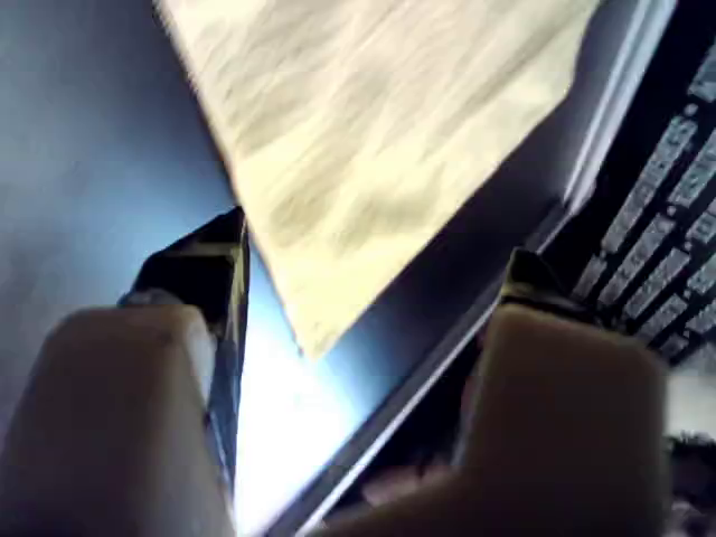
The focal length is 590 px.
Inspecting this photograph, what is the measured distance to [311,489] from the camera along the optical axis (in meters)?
0.633

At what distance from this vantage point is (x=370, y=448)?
663 mm

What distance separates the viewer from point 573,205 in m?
0.759

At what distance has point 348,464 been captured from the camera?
0.650 meters

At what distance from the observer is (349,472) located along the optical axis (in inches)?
25.71

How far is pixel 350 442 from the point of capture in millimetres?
652
